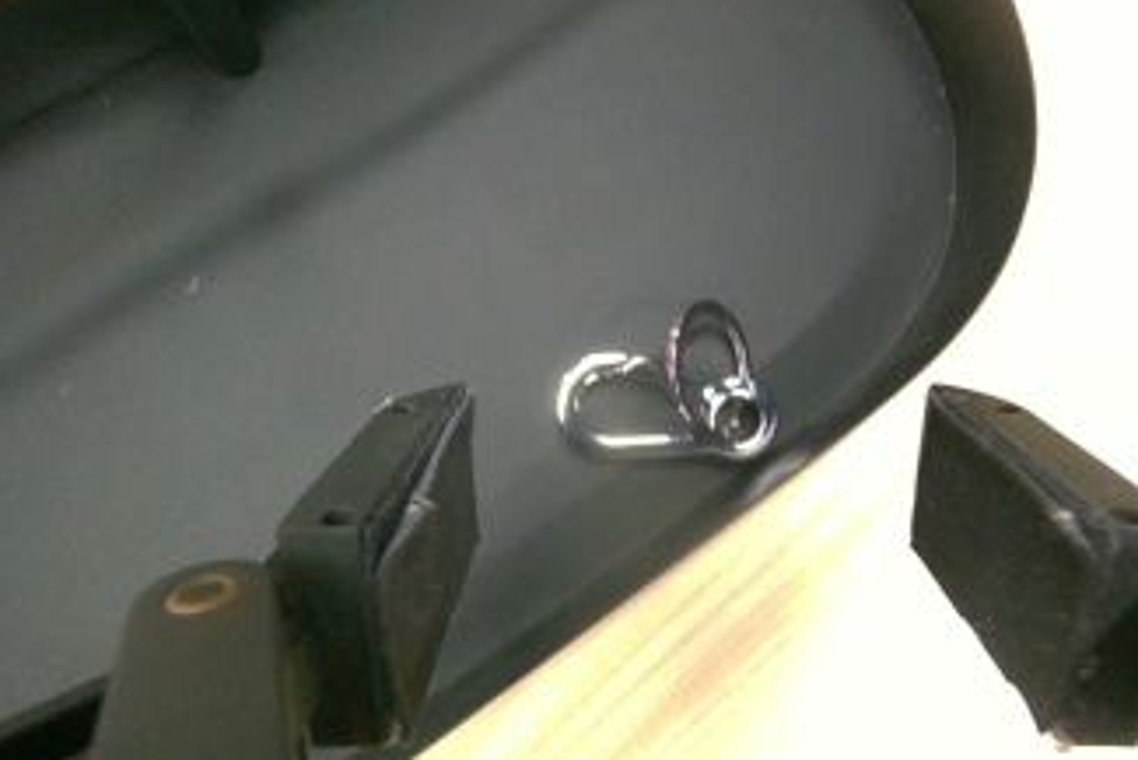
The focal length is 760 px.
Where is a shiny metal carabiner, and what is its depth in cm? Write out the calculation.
Pixel: (730, 411)
Edges: (583, 447), (751, 368)
Apparent size = √((751 - 583)² + (447 - 368)²) = 186 px
True size ≈ 4.3 cm
Distance from the camera = focal length · true size / apparent size = 760 · 4.3 / 186 = 17.6 cm
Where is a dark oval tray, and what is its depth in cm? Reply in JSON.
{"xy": [523, 155], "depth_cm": 17.7}
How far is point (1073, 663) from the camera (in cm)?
7.1
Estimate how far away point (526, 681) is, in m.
0.162
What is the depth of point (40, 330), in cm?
15.9
